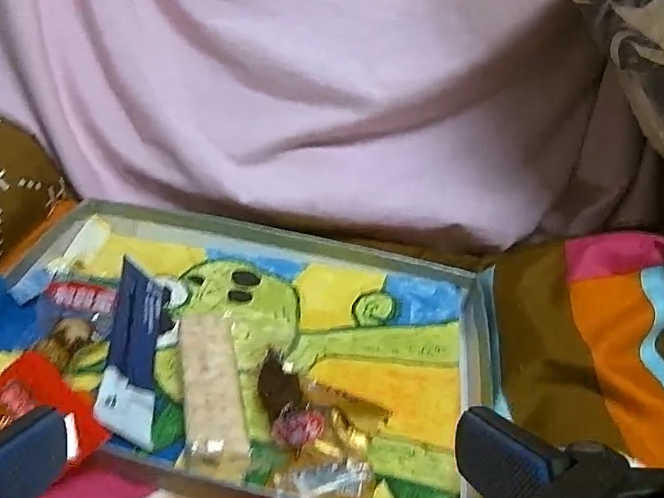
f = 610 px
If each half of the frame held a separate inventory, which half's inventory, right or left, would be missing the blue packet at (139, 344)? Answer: right
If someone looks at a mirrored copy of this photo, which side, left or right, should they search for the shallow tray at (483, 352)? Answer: left
